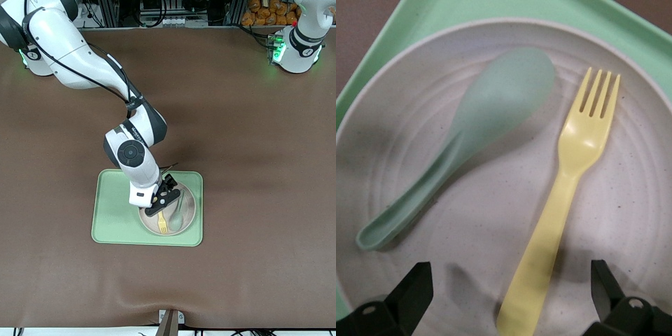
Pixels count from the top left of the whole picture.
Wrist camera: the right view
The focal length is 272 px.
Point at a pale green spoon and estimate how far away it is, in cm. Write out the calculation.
Location: (486, 119)
Opposite edges: (357, 242), (545, 54)
Span in the image = √((545 − 357)² + (242 − 54)²) = 266 px
Actual span ≈ 15.0 cm
Depth = focal length × actual span ÷ span in the image = 272 × 15.0 ÷ 266 = 15.3 cm
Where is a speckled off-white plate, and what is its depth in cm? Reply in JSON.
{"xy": [640, 209], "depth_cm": 15.4}
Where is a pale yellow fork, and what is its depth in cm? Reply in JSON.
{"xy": [574, 175], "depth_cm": 15.2}
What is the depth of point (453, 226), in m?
0.16
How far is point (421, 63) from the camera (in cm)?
15.0
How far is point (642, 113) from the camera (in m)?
0.15
